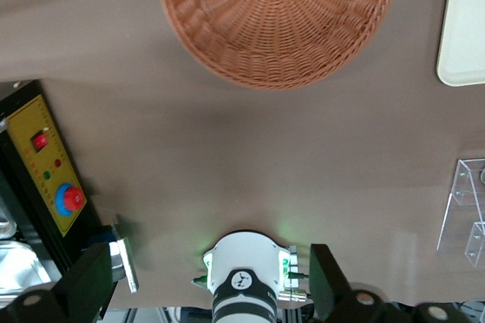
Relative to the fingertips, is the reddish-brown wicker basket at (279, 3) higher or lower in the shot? higher
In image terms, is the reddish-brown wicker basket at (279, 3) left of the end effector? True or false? false
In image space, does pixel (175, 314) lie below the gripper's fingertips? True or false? true
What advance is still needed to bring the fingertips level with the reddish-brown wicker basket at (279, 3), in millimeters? 335
